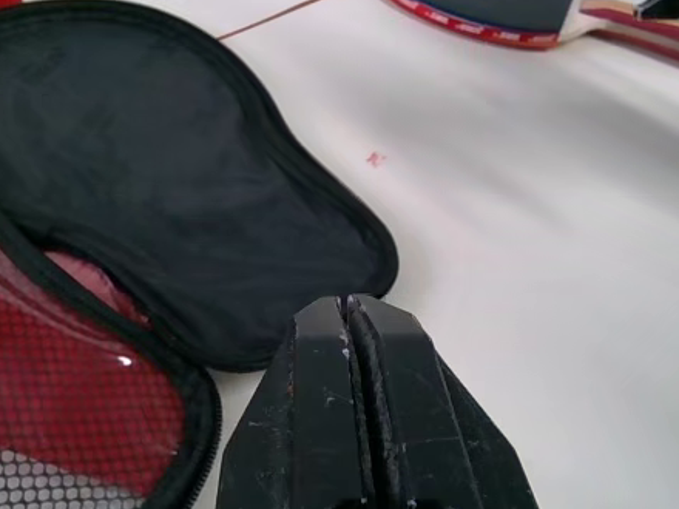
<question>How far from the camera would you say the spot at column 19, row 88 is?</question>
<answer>It's roughly 0.282m from the lens.</answer>
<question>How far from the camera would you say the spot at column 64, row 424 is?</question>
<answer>It's roughly 0.183m from the lens.</answer>
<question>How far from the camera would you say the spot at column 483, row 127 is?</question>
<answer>It's roughly 0.334m from the lens.</answer>
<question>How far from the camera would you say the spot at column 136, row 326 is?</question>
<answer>It's roughly 0.212m from the lens.</answer>
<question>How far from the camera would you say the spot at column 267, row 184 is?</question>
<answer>It's roughly 0.272m from the lens.</answer>
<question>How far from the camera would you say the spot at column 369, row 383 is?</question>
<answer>It's roughly 0.072m from the lens.</answer>
